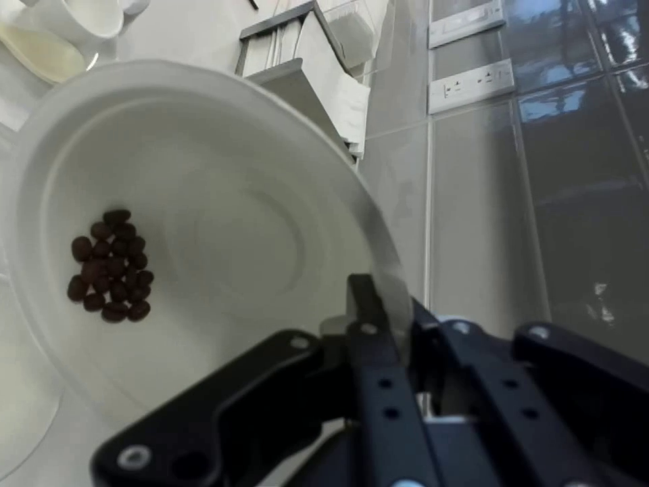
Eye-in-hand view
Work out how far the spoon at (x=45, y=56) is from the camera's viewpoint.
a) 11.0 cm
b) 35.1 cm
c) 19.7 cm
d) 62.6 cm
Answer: b) 35.1 cm
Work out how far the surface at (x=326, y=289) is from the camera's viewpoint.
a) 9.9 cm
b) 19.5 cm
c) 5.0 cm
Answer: b) 19.5 cm
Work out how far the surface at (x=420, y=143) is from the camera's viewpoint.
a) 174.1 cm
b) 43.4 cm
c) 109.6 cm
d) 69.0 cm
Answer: d) 69.0 cm
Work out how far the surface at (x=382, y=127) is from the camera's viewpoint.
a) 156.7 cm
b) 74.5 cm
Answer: b) 74.5 cm
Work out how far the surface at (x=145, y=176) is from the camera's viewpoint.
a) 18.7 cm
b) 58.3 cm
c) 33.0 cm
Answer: a) 18.7 cm
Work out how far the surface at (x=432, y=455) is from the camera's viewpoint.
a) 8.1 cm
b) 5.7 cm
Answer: a) 8.1 cm
